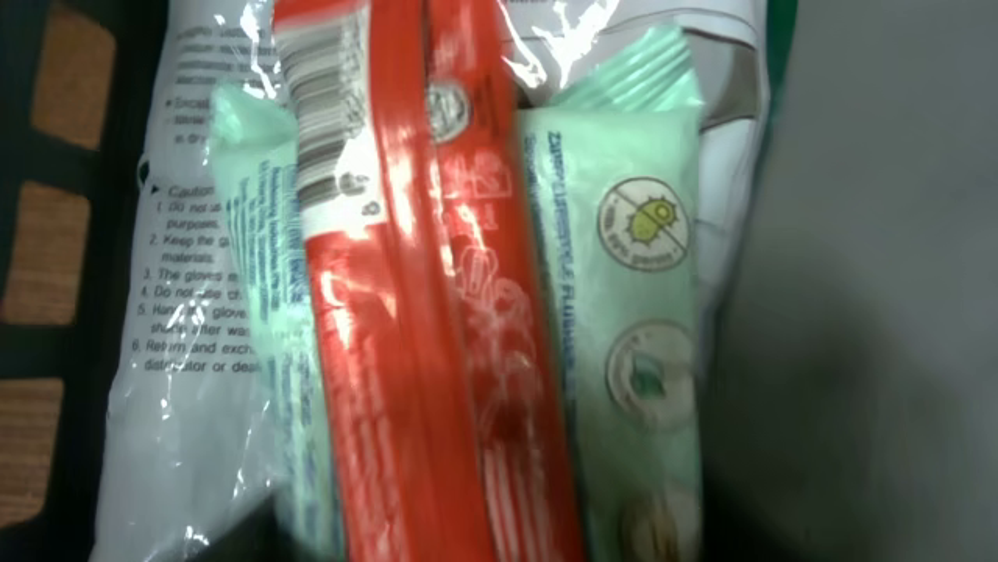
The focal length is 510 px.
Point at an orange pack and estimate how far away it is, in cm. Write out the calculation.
Location: (442, 391)
Edge pixels: (314, 297), (533, 265)
Span in the image = √((533 - 314)² + (297 - 265)²) = 221 px
Real span ≈ 2.8 cm
Distance from the camera = focal length × real span / span in the image = 510 × 2.8 / 221 = 6.5 cm
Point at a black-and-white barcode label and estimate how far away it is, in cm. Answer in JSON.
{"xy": [323, 53], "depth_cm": 6.9}
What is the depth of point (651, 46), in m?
0.08
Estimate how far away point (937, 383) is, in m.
0.10
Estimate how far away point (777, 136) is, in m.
0.10
